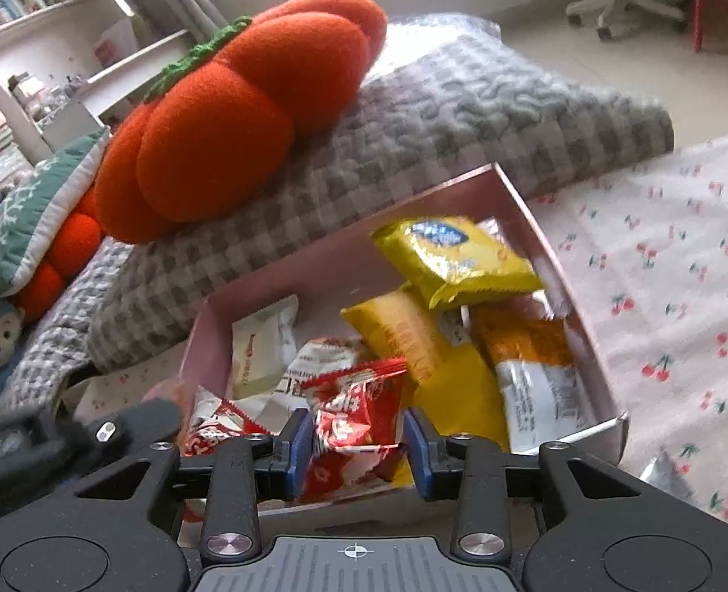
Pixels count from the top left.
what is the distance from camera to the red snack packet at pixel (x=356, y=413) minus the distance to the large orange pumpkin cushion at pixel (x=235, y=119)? -12.5 centimeters
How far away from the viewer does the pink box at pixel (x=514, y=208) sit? 24.7 centimeters
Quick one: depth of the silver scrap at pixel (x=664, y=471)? 12.8 centimeters
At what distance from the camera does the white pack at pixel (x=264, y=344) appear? 31.1 centimeters
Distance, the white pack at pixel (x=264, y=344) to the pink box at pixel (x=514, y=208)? 19.8 centimeters
